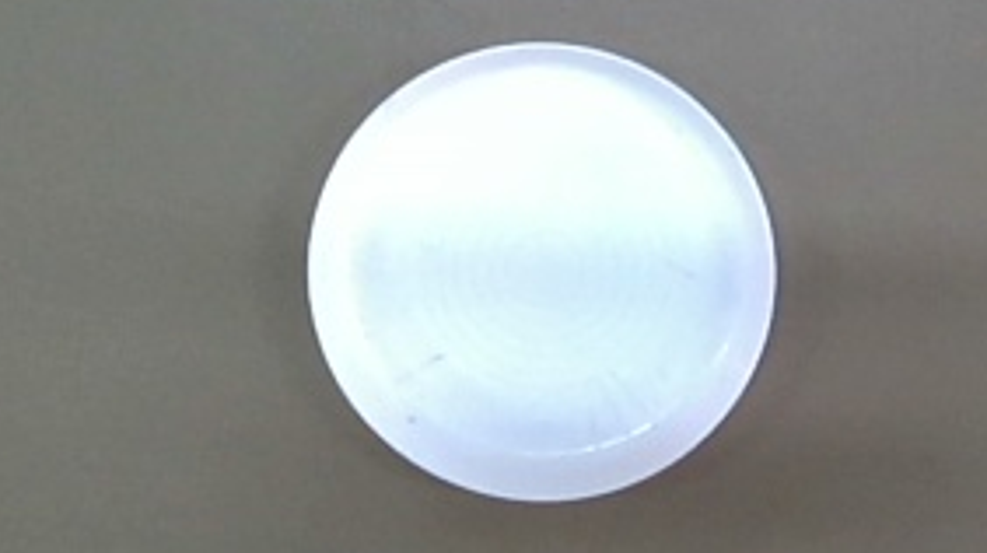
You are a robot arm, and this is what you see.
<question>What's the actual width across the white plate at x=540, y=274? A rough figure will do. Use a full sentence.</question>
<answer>The physical width of the white plate at x=540, y=274 comes out to 0.19 m.</answer>
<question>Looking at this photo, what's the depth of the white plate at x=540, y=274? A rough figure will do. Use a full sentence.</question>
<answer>By my estimate, the white plate at x=540, y=274 is 0.56 m from the camera.</answer>
